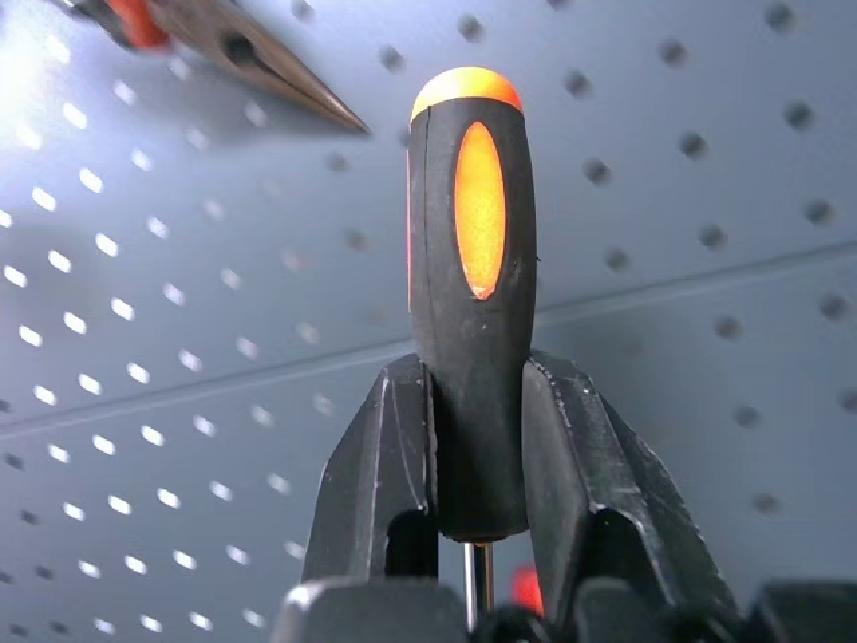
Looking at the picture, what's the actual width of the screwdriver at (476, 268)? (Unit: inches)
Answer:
0.7 inches
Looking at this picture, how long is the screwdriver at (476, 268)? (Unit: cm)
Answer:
9.5 centimeters
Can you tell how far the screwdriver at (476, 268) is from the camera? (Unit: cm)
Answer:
8.7 centimeters
